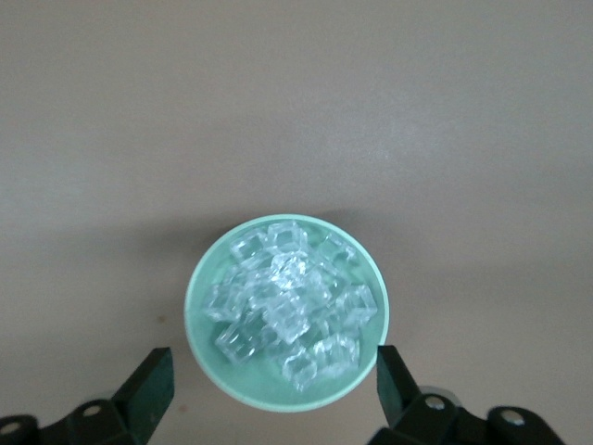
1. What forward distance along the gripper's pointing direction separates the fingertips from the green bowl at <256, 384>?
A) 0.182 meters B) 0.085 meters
B)
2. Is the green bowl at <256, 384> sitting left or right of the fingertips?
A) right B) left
B)
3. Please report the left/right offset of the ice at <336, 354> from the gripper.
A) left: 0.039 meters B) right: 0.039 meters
B)
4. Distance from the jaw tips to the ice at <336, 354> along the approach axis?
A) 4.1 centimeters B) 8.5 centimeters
B)
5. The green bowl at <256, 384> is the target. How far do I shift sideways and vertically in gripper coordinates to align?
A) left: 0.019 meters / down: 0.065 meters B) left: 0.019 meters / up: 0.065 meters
A)
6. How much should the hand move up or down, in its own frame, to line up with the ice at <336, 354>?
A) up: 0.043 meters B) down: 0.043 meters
B)
